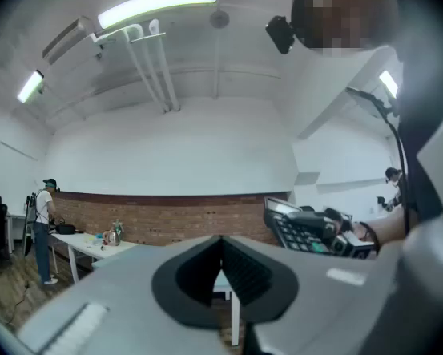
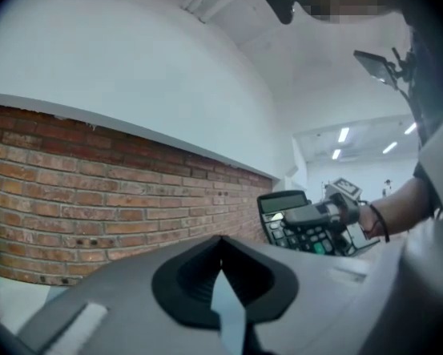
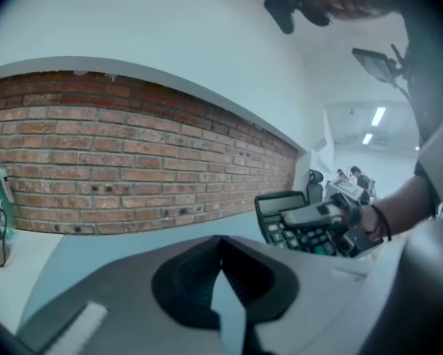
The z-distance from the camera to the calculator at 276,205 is 0.21 metres.
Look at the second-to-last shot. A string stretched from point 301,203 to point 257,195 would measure 1.13 metres.
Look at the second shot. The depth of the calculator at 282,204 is 0.22 metres.
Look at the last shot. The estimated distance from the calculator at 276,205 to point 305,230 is 0.07 metres.
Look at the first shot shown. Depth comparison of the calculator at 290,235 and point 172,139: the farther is point 172,139.
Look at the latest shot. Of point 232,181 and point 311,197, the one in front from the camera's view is point 232,181.
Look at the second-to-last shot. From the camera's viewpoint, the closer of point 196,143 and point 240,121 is point 196,143.
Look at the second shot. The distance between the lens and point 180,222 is 0.61 metres.
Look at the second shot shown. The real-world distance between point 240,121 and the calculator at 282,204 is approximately 0.84 metres.
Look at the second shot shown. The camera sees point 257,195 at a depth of 1.31 metres.
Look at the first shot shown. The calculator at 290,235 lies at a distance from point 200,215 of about 1.43 metres.
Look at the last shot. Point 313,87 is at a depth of 1.25 metres.
